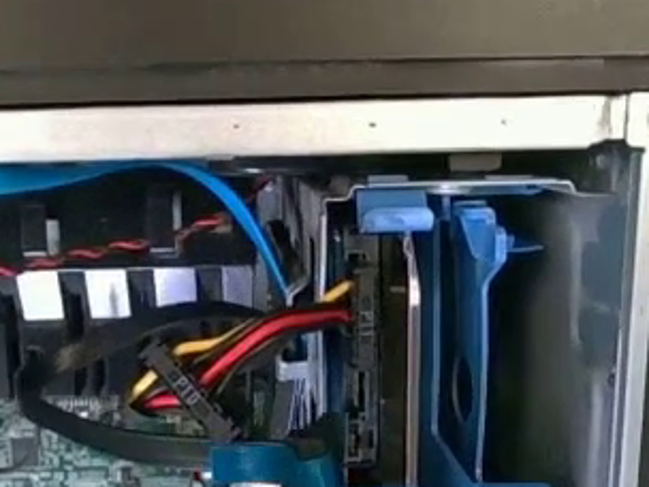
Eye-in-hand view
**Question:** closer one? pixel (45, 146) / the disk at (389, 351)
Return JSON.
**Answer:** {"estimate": "pixel (45, 146)"}

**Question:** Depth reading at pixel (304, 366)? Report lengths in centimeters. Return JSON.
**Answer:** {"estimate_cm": 25.3}

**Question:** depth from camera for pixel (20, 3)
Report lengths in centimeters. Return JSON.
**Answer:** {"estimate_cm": 16.7}

